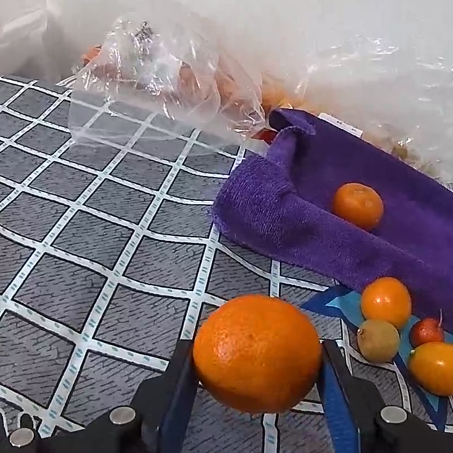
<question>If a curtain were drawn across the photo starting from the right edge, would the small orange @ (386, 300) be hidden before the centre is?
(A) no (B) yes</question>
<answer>B</answer>
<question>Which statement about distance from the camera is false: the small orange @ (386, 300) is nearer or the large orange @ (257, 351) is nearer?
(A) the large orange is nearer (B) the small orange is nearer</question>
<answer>B</answer>
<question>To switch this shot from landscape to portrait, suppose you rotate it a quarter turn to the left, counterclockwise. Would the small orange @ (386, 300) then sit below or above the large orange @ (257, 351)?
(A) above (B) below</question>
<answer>A</answer>
